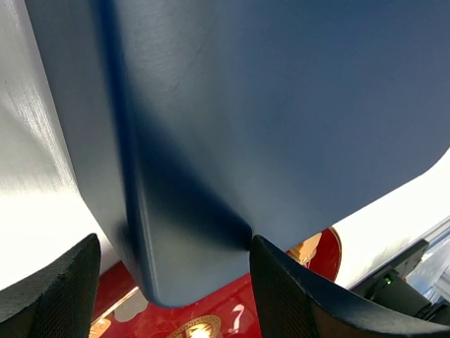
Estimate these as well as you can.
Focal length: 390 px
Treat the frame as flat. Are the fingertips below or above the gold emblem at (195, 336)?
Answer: The fingertips appear above the gold emblem at (195, 336) in the frame.
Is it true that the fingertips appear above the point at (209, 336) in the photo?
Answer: Yes.
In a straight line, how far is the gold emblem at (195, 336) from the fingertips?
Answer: Estimated at 20.0 centimetres.
